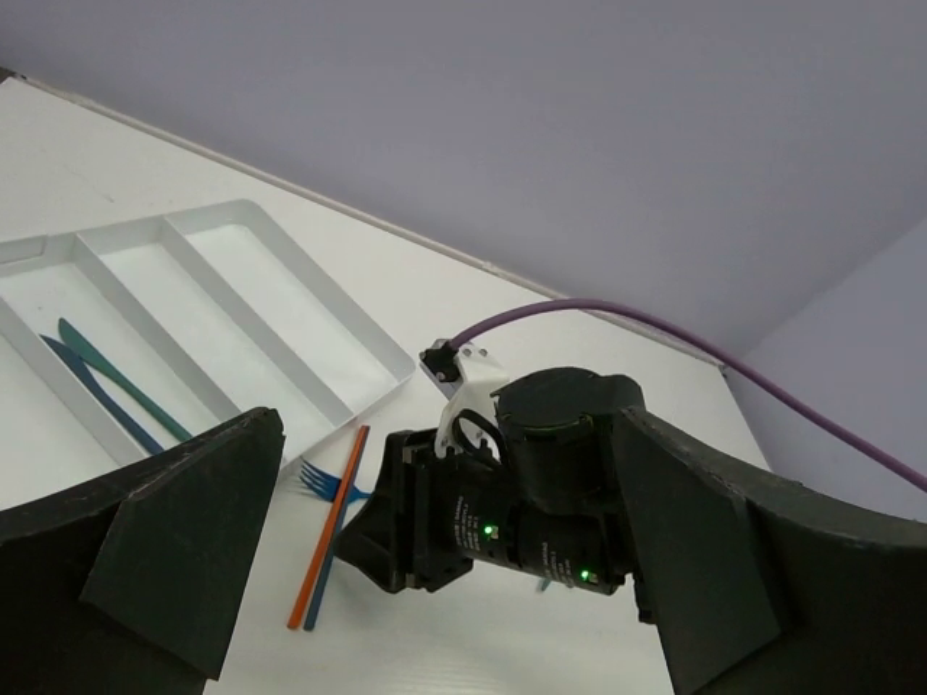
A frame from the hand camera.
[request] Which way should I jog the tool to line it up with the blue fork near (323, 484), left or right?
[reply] left
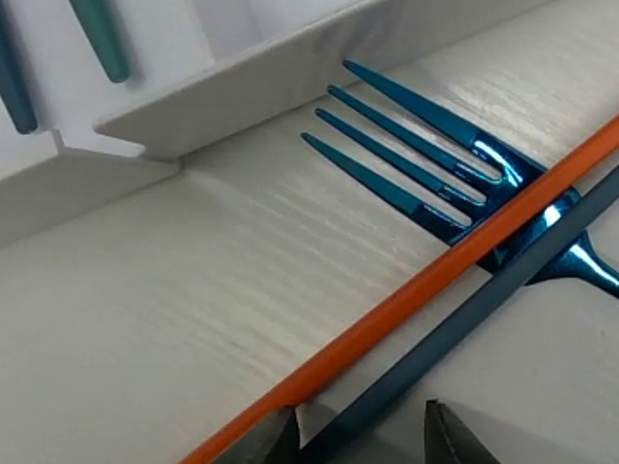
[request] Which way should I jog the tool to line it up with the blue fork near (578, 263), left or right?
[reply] right
